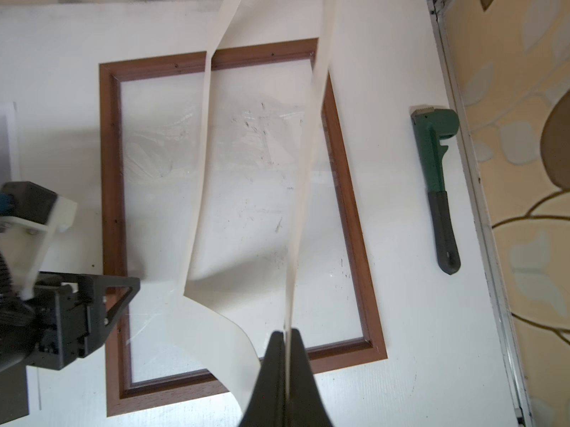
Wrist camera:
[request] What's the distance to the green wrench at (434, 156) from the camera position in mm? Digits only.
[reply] 343
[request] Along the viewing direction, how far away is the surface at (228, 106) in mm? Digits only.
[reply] 358
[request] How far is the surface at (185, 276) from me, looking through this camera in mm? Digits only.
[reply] 317
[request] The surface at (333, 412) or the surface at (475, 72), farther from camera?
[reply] surface at (475, 72)
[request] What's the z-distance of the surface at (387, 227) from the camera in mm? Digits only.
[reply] 337
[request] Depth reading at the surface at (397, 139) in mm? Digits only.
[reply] 359
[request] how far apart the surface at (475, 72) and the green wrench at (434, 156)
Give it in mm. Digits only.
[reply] 192
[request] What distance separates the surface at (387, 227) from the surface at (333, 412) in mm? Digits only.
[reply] 230
